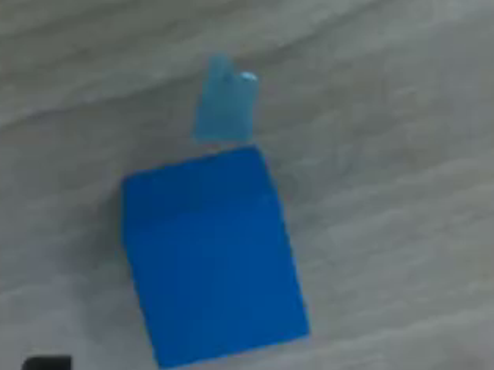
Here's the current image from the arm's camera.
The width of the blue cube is 1.0 inches.
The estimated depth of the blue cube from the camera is 5.9 inches.
